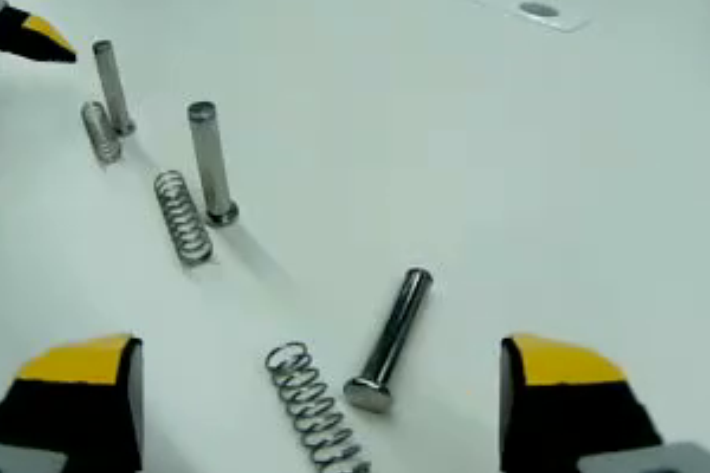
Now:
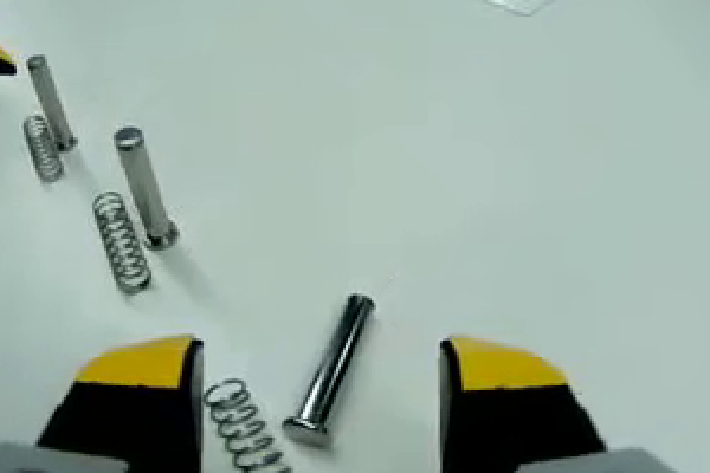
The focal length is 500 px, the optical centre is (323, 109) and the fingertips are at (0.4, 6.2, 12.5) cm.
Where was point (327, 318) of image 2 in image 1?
[385, 290]
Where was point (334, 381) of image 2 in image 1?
[396, 348]
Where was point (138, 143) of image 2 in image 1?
[210, 117]
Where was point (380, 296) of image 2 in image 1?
[433, 272]
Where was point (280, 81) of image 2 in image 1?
[334, 81]
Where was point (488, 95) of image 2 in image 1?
[532, 101]
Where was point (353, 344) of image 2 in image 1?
[412, 314]
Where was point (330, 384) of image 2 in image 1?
[392, 349]
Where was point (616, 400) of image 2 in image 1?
[653, 388]
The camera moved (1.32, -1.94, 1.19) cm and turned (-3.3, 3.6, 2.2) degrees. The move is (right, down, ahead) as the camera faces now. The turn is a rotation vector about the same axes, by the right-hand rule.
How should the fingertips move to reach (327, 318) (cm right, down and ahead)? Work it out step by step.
Match in image 1: (385, 290)
Lens distortion: small
With the camera's turn undone = (385, 290) rotated by (3.3, -3.6, -2.2) degrees = (359, 255)
Disparity in y = 255 - 318 = -63 px
Pixels from centre = 255 - 109 = 146 px
Depth = (focal length · move down - pixels from centre · move ahead) / disparity = (500 · (-1.94) - 146 · 1.19) / (-63) = (-970 - 173.74) / (-63) = -1143.74 / (-63) = 18.2 cm
Right of the camera ≈ 0.2 cm
Down from the camera ≈ 8.1 cm
From the fingertips = (right, down, depth) - fingertips = (0.2, 8.1, 18.2) - (0.4, 6.2, 12.5) = (-0.2, 1.9, 5.7) cm
Between the fingers? no
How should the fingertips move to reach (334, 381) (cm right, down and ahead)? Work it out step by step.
Match in image 1: (396, 348)
Lens distortion: too large to triangulate
Depth by eye ≈ 14.4 cm
Right of the camera ≈ 0.4 cm
Down from the camera ≈ 8.8 cm
From the fingertips = (right, down, depth) - fingertips = (0.4, 8.8, 14.4) - (0.4, 6.2, 12.5) = (0.0, 2.6, 1.9) cm
Between the fingers? no
